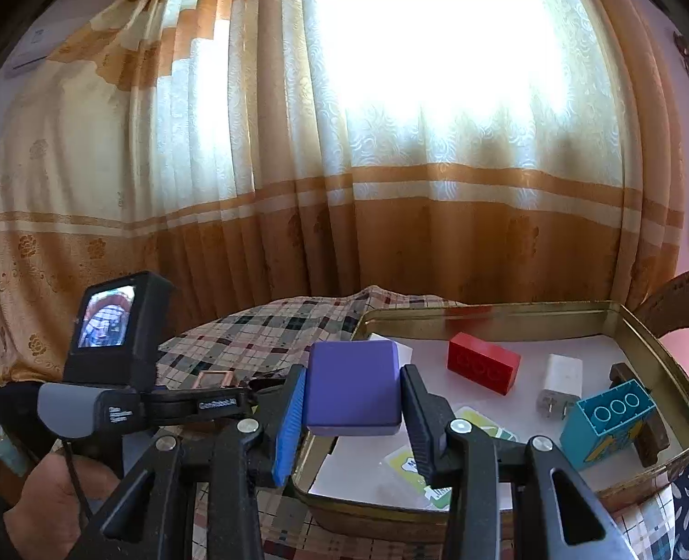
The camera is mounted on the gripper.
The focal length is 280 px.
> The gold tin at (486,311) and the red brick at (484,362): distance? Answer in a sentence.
The distance from the gold tin at (486,311) to the red brick at (484,362) is 6.8 centimetres.
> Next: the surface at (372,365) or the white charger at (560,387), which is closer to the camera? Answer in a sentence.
Comparing the surface at (372,365) and the white charger at (560,387), the smaller distance from the camera belongs to the surface at (372,365).
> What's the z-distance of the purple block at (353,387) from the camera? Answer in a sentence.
In this image, the depth of the purple block at (353,387) is roughly 10.3 centimetres.
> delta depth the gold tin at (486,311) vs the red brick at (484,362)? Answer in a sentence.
Behind the red brick at (484,362), at a greater camera distance, sits the gold tin at (486,311), by 5.0 centimetres.
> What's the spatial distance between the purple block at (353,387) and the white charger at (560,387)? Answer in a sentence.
The distance of the purple block at (353,387) from the white charger at (560,387) is about 17.4 centimetres.
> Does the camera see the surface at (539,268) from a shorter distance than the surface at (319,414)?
no
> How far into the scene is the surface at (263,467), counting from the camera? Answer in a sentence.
Along the camera's viewing axis, the surface at (263,467) is 6.0 centimetres out.
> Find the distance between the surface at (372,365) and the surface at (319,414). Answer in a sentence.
The real-world distance between the surface at (372,365) and the surface at (319,414) is approximately 2.9 centimetres.
